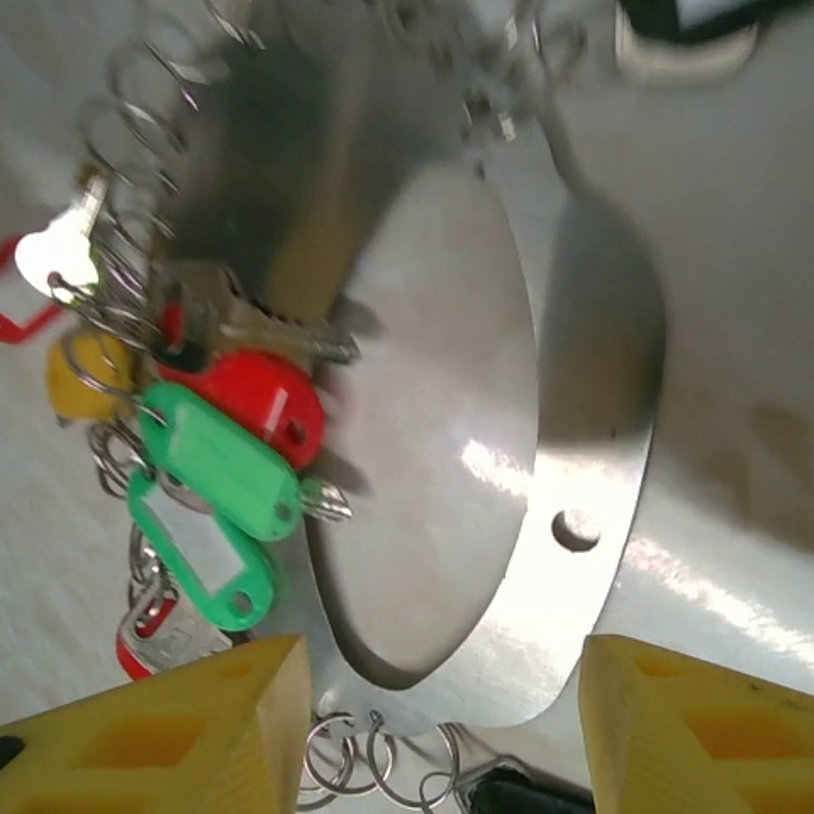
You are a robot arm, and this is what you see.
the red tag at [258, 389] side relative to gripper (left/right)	left
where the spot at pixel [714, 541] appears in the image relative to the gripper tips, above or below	above
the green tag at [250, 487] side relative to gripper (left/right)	left
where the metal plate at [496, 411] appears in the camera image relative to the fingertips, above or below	above
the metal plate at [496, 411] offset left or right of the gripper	right by 1 cm
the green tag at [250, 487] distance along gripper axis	6 cm
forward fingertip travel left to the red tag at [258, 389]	6 cm
